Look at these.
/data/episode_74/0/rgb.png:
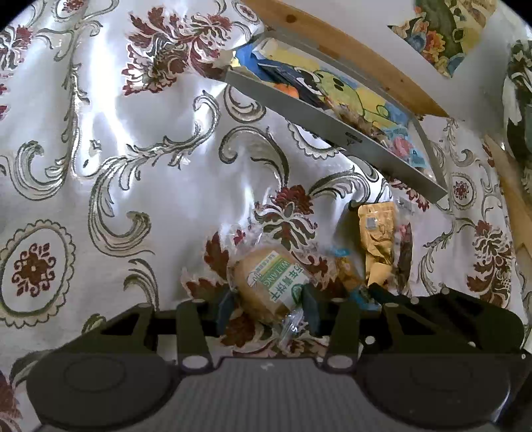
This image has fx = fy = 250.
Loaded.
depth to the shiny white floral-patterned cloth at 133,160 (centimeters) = 19
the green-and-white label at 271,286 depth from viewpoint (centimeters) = 15
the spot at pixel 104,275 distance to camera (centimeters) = 14
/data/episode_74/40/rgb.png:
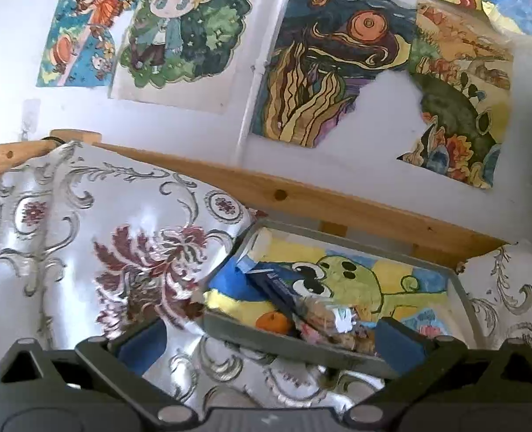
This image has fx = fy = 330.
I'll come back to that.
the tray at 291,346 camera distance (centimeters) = 32
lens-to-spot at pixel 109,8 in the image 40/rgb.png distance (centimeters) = 57
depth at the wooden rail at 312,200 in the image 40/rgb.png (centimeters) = 57
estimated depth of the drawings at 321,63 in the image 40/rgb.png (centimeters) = 58
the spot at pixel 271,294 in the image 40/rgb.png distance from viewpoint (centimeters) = 42
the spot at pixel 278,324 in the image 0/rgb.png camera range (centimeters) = 15
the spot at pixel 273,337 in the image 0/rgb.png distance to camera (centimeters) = 18
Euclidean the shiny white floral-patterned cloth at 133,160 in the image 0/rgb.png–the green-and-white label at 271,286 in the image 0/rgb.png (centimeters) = 16
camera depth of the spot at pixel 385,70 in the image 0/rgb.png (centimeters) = 43
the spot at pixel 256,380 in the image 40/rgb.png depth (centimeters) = 26
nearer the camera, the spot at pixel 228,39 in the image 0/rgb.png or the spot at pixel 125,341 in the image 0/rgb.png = spot at pixel 125,341 in the image 0/rgb.png
